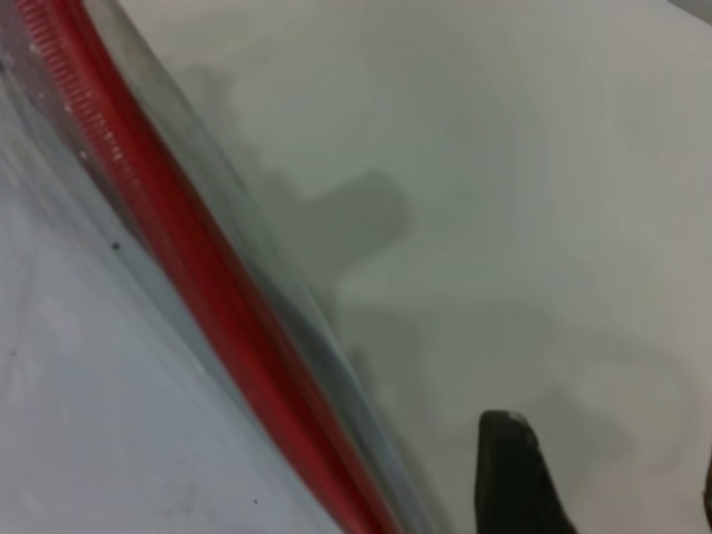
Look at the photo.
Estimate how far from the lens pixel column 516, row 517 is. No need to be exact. 4 in
